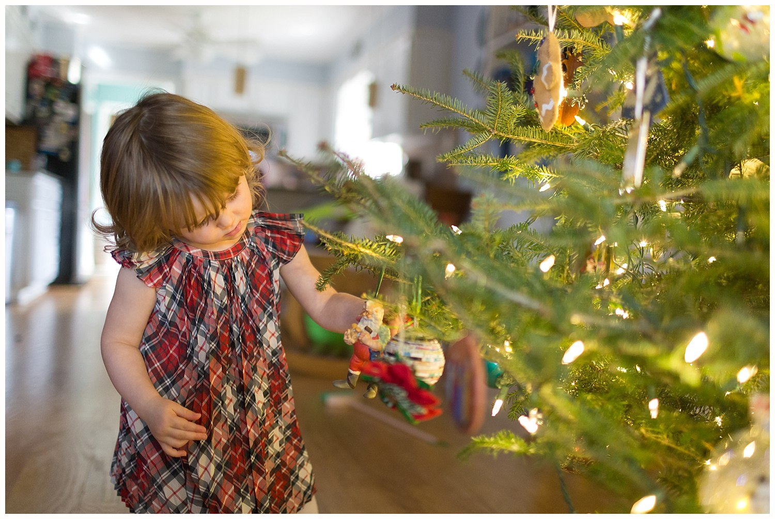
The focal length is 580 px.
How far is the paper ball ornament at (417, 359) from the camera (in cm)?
63.7
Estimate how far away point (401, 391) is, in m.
0.76
